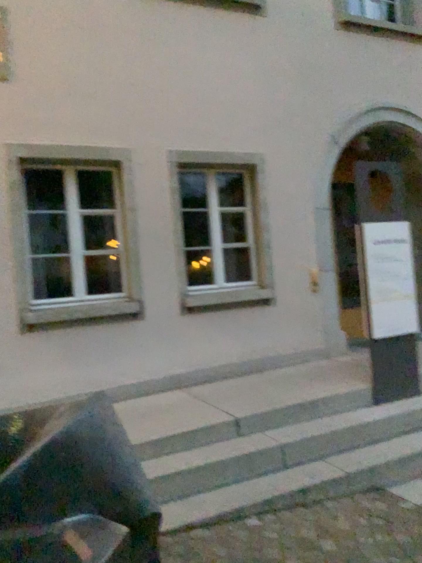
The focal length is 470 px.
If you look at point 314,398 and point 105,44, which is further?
point 105,44

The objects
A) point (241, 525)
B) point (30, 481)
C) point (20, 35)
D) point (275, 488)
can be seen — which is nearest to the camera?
point (30, 481)

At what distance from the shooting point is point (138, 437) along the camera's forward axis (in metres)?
3.22

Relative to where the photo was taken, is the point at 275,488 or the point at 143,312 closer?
the point at 275,488

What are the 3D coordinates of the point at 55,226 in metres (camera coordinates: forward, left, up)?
(4.34, 1.44, 0.45)

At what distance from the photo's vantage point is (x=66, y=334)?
411 cm

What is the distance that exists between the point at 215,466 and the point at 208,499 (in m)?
0.29

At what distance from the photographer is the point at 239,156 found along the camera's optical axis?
16.0 feet

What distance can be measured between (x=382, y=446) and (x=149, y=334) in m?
2.20

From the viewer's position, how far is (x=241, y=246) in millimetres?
4957

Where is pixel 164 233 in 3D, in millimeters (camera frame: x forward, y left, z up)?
(4500, 434, 405)

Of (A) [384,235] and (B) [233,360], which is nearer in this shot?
(A) [384,235]

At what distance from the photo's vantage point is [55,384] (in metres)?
4.03

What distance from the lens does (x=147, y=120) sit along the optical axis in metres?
4.50

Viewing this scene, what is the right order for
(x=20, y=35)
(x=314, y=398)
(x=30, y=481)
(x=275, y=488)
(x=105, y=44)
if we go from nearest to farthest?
(x=30, y=481) < (x=275, y=488) < (x=314, y=398) < (x=20, y=35) < (x=105, y=44)

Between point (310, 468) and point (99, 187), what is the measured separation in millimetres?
3088

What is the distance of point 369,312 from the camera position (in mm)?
3805

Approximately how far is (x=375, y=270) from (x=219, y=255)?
1655 millimetres

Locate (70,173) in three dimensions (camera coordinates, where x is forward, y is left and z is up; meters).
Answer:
(4.35, 1.30, 0.94)

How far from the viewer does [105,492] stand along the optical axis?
1153 mm

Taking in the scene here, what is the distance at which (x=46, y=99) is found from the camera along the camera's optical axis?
4133 millimetres

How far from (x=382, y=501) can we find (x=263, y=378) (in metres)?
1.70

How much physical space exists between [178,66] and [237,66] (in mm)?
679
